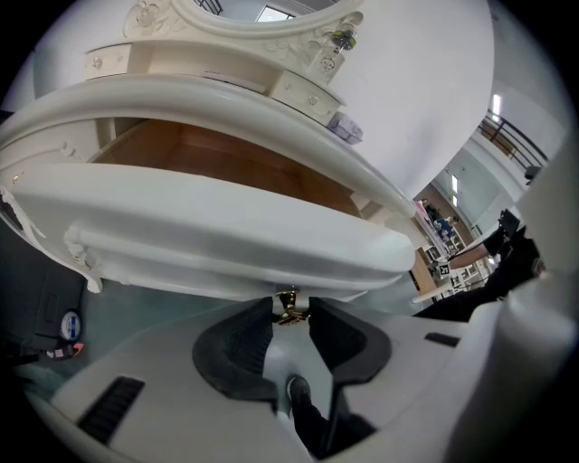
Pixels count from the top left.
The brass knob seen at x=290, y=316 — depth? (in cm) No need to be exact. 9
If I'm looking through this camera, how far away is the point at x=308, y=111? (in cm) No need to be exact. 28
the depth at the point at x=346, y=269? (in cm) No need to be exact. 8
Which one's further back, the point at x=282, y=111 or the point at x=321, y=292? point at x=321, y=292
